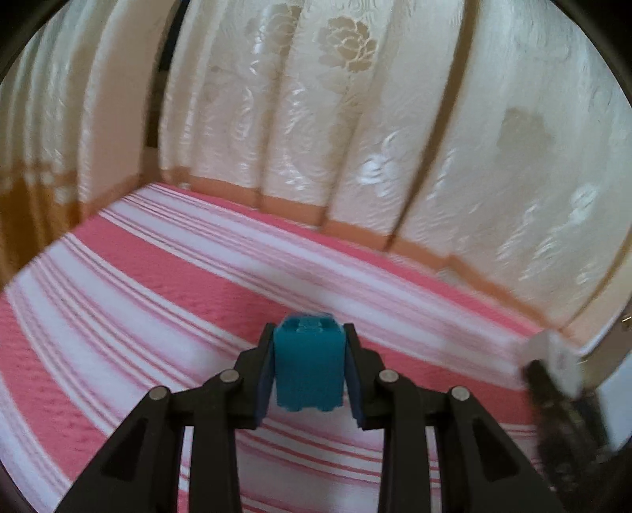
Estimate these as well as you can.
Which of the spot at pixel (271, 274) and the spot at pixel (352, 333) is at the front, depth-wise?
spot at pixel (352, 333)
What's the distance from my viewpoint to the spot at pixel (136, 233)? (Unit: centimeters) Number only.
22.7
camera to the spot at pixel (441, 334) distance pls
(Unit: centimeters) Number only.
24.3
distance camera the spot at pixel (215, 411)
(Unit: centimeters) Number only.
5.7
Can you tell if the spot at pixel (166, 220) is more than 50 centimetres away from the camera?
nope
